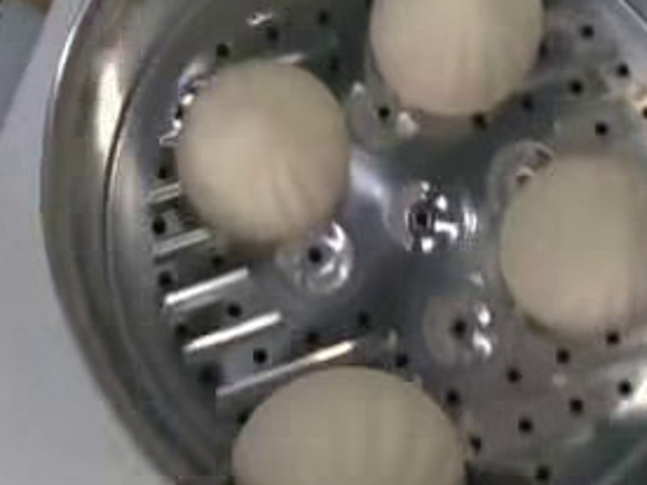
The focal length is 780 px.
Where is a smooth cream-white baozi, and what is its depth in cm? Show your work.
Position in the image: (455, 15)
Edge pixels: (371, 23), (542, 23)
Apparent size = 542 - 371 = 171 px
Actual size: about 7.4 cm
Distance = focal length * actual size / apparent size = 780 * 7.4 / 171 = 33.8 cm
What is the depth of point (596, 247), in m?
0.310
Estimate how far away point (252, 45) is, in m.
0.355
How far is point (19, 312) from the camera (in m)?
0.488
